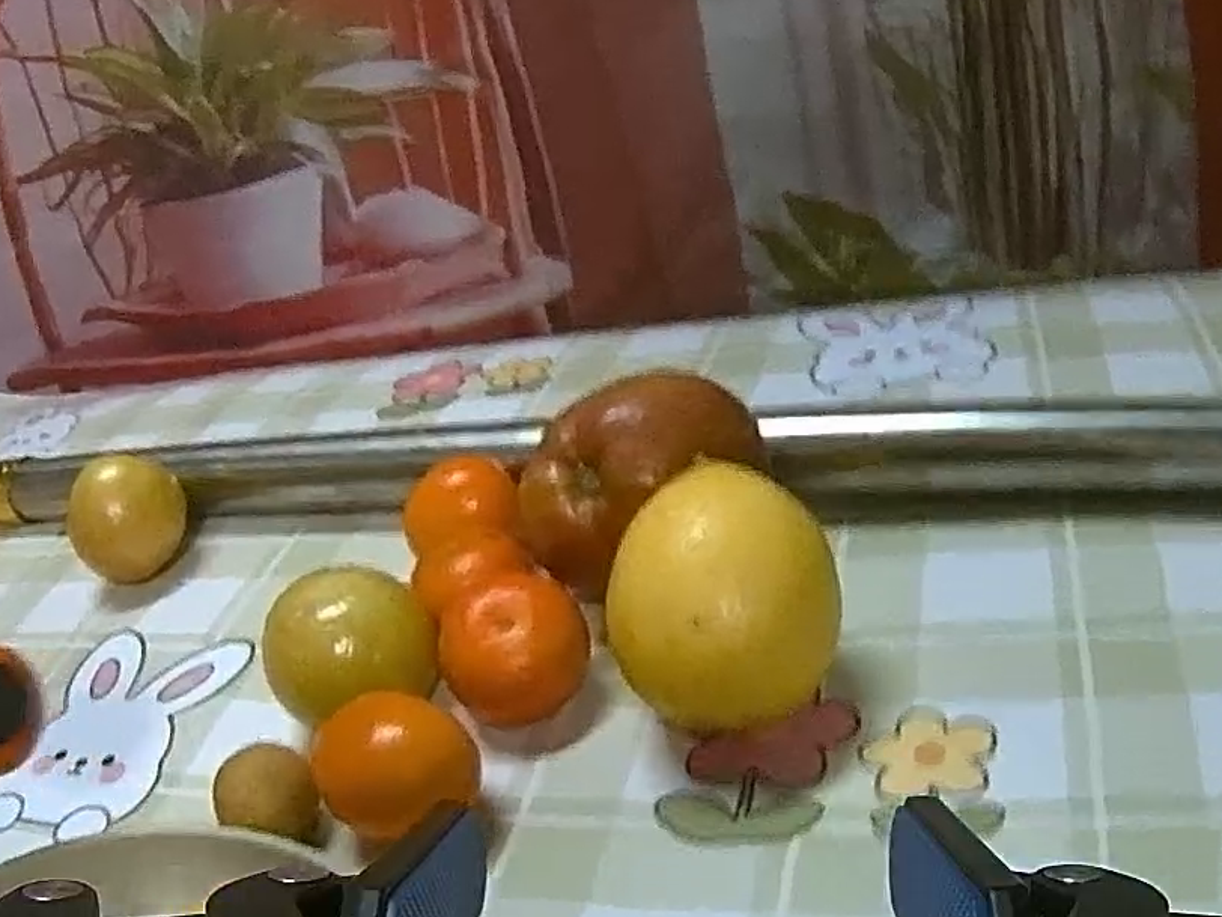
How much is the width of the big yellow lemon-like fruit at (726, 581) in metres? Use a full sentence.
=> The real-world width of the big yellow lemon-like fruit at (726, 581) is close to 0.052 meters.
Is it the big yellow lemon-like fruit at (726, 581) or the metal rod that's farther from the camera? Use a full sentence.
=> Of the big yellow lemon-like fruit at (726, 581) and the metal rod, the more remote from the camera is the metal rod.
